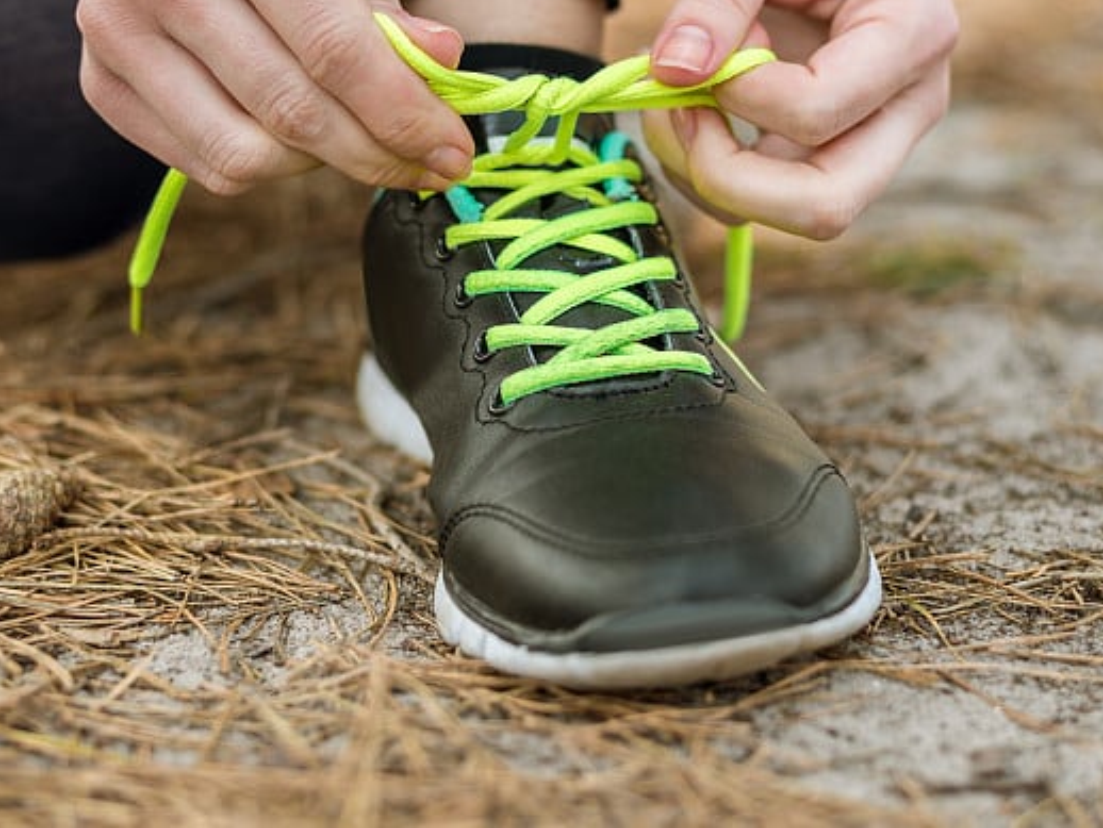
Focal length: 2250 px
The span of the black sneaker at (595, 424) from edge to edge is 79 mm.
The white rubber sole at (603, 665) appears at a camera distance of 498 mm.
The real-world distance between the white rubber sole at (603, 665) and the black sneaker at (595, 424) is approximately 64 mm.
